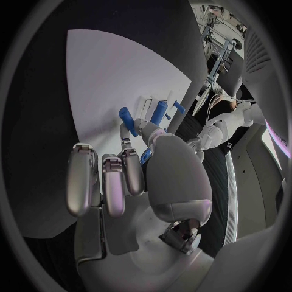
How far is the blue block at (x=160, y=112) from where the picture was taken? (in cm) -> 17.2 centimetres
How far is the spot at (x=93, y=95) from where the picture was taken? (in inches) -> 3.1 inches
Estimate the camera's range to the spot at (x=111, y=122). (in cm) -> 12.9 centimetres
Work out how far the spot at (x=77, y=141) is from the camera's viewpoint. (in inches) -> 3.9 inches
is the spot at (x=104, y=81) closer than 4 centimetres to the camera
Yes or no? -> No
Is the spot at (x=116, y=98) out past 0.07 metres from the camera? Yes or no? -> Yes
